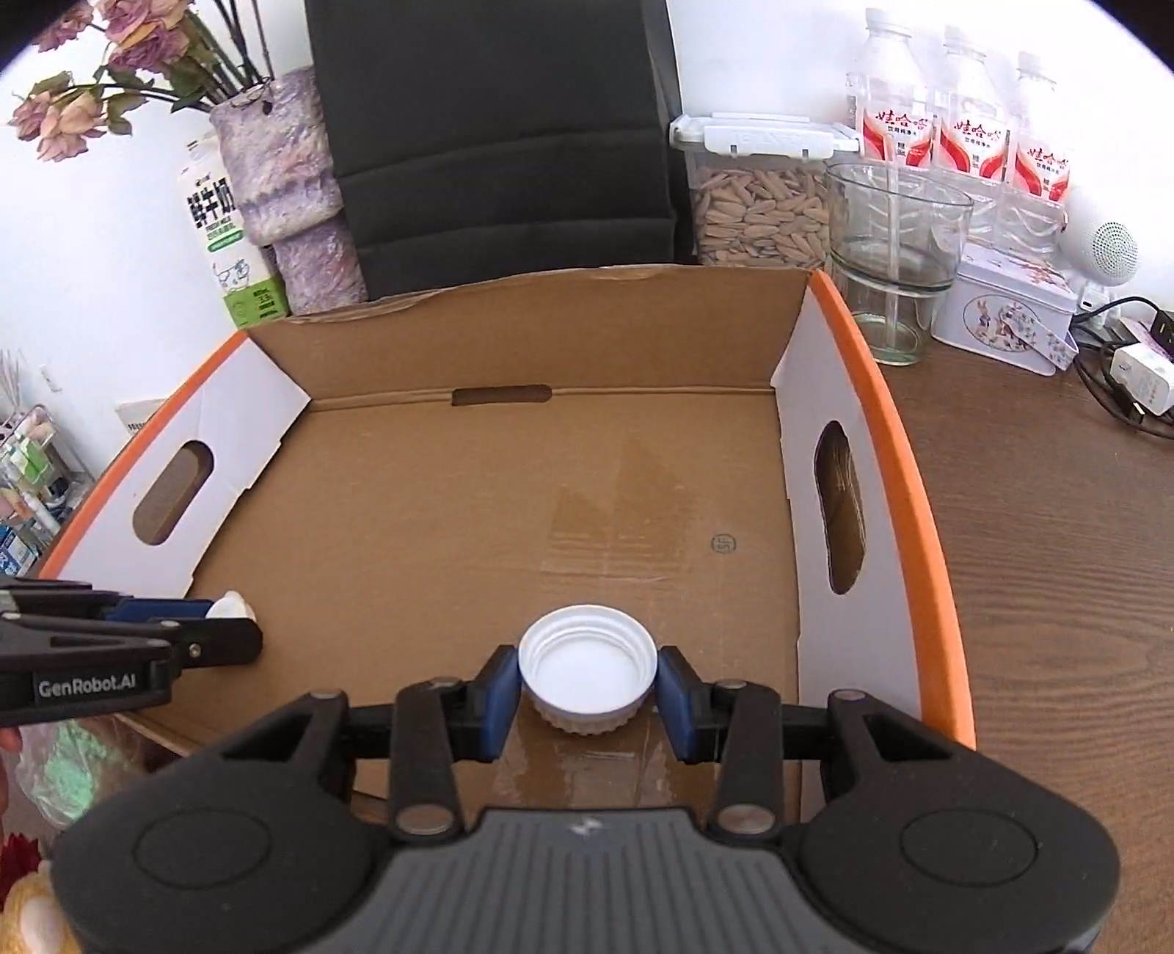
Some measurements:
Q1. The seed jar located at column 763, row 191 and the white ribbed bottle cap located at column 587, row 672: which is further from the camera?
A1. the seed jar

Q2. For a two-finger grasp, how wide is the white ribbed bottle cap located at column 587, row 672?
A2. 3.5 cm

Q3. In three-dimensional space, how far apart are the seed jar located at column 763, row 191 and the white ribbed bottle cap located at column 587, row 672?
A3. 30.1 cm

